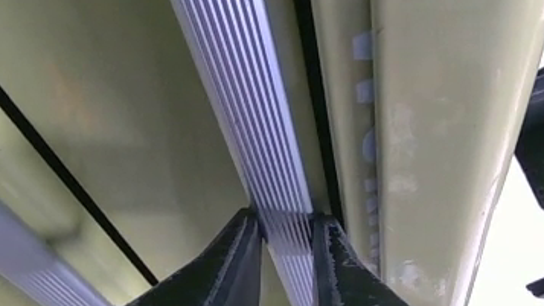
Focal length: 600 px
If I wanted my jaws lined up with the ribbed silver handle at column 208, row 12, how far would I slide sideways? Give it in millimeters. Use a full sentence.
The side offset from the fingertips to the ribbed silver handle at column 208, row 12 works out to 11 mm to the left.
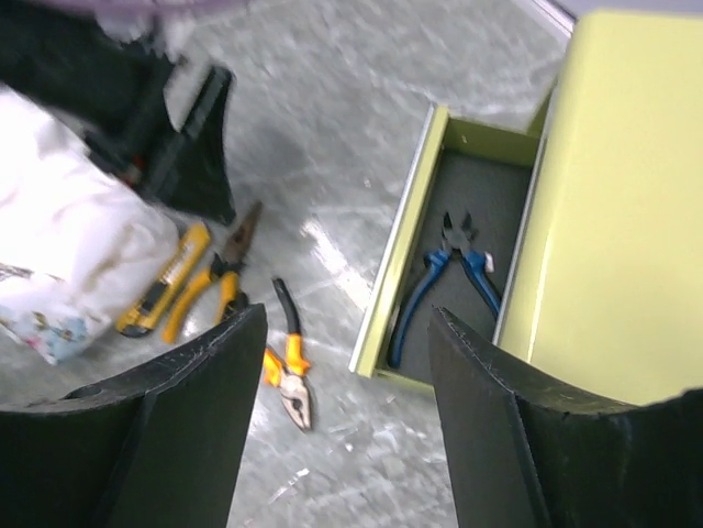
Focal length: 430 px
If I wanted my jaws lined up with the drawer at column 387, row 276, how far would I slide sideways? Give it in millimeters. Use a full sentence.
The side offset from the fingertips to the drawer at column 387, row 276 works out to 26 mm to the right.
